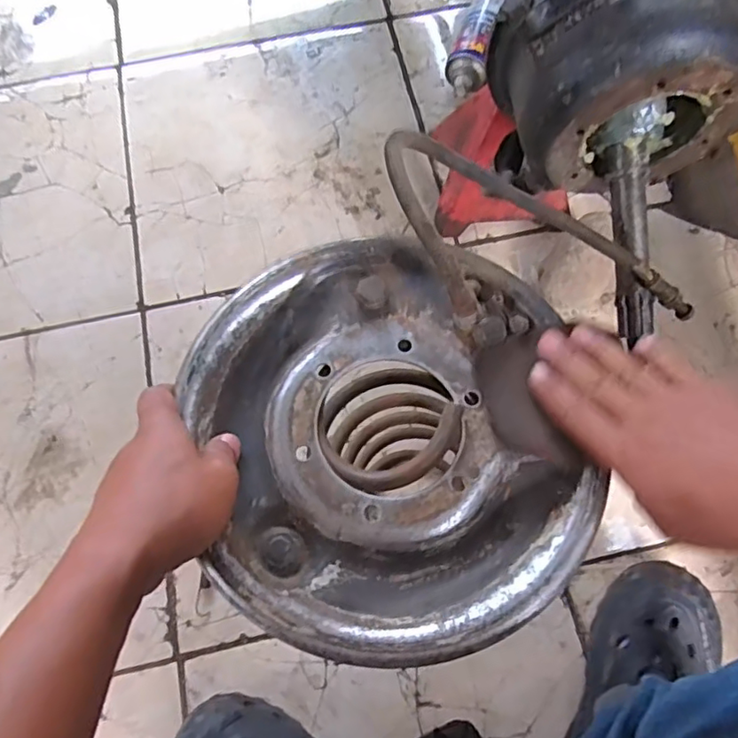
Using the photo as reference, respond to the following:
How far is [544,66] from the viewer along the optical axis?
418 mm

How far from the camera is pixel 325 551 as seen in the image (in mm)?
362

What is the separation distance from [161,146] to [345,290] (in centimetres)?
54.7

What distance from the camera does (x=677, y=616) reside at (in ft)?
1.843

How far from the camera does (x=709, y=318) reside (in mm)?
735

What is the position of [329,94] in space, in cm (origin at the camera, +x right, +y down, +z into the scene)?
(-5.5, -38.5, 85.2)

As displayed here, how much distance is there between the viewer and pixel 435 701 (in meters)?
0.588

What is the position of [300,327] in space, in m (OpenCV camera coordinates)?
(-0.048, -0.029, 0.425)

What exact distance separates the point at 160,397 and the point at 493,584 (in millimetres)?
226

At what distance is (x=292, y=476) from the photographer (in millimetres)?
369

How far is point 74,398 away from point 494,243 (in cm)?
54.5

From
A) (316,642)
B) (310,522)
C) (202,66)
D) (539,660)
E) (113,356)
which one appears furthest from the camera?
(202,66)

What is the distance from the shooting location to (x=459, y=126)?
2.446 feet

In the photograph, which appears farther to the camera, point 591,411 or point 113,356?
point 113,356

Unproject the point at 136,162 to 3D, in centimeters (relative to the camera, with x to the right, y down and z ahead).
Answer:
(-31.5, -27.9, 82.1)

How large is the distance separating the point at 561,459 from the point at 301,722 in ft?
1.327

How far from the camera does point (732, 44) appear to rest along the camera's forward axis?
0.382 meters

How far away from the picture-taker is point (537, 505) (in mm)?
371

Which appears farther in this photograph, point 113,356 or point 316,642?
point 113,356

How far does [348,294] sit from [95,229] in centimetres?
51.8

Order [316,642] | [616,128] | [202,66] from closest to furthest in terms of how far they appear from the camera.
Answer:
[316,642]
[616,128]
[202,66]

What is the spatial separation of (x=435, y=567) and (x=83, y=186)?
0.711 m
